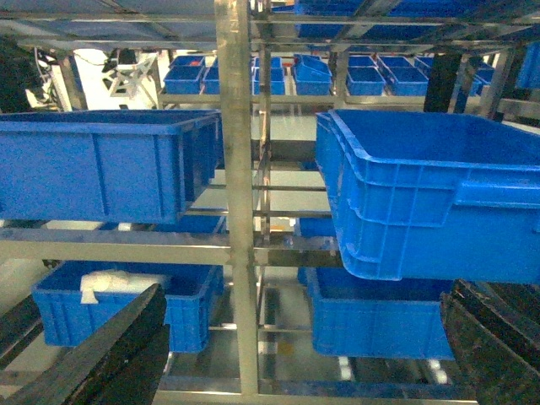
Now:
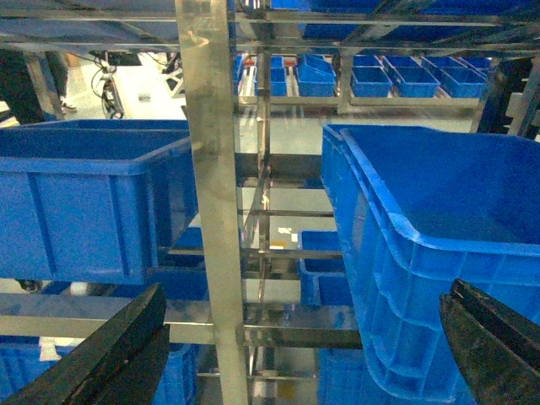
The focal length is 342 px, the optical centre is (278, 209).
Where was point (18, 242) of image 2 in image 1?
[80, 190]
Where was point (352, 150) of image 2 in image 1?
[336, 122]
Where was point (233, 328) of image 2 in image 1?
[245, 250]
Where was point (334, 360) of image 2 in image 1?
[325, 301]
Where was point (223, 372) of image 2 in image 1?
[236, 293]
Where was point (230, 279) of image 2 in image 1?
[244, 210]
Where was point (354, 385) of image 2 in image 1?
[342, 323]
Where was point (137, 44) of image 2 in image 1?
[157, 41]
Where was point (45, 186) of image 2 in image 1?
[104, 144]
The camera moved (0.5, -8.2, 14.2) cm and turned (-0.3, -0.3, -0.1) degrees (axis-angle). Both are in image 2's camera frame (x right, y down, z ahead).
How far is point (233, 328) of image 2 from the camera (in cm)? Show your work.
In image 1: (245, 250)
Lens distortion: small
Without the rotation = (245, 250) rotated by (0.3, 0.3, 0.1) degrees = (247, 248)
Disparity in y = 248 − 328 = -80 px
Pixels from centre = 248 − 209 = 39 px
Depth = (focal length × move down − pixels from centre × move ahead) ÷ disparity = (342 × (-8.2) − 39 × 14.2) ÷ (-80) = (-2804.4 − 553.8) ÷ (-80) = -3358.2 ÷ (-80) = 42.0 cm
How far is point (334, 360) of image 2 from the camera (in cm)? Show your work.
In image 1: (325, 301)
Lens distortion: small
Without the rotation = (325, 301) rotated by (0.3, 0.3, 0.1) degrees = (327, 299)
Disparity in y = 299 − 360 = -61 px
Pixels from centre = 299 − 209 = 90 px
Depth = (focal length × move down − pixels from centre × move ahead) ÷ disparity = (342 × (-8.2) − 90 × 14.2) ÷ (-61) = (-2804.4 − 1278) ÷ (-61) = -4082.4 ÷ (-61) = 66.9 cm
